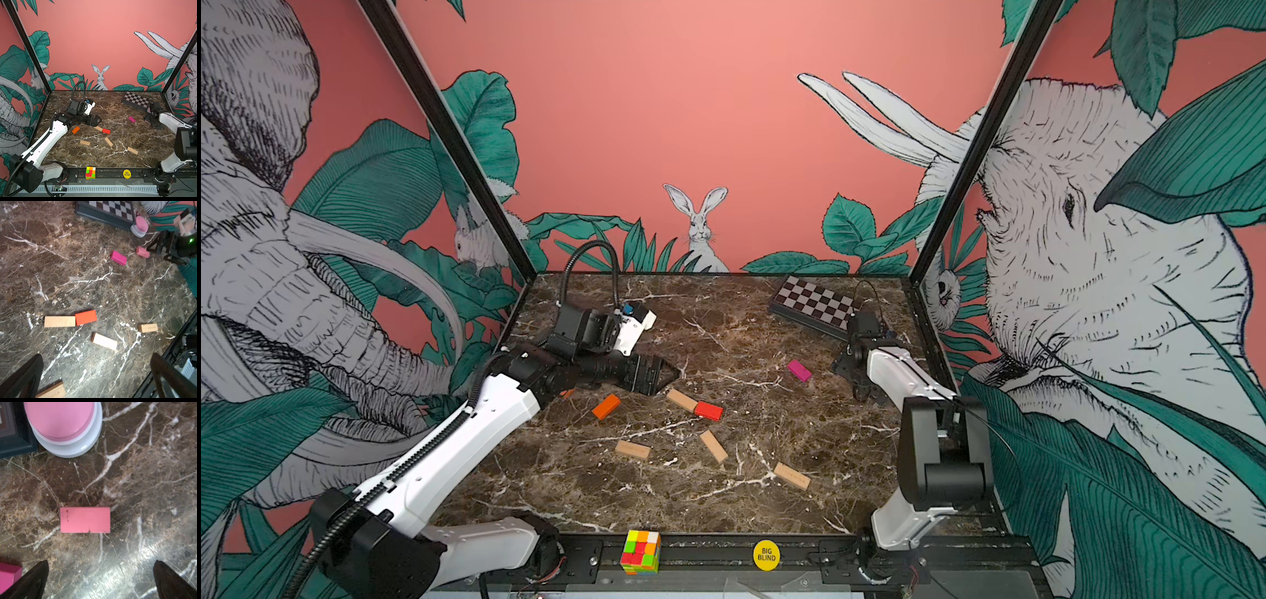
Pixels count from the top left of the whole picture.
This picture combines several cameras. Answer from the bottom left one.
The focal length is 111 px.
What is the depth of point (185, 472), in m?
0.142
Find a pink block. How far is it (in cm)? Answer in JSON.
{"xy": [85, 520], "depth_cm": 13.3}
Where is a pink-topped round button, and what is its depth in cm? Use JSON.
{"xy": [63, 424], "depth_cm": 11.1}
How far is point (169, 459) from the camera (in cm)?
14.2
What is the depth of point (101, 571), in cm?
15.0
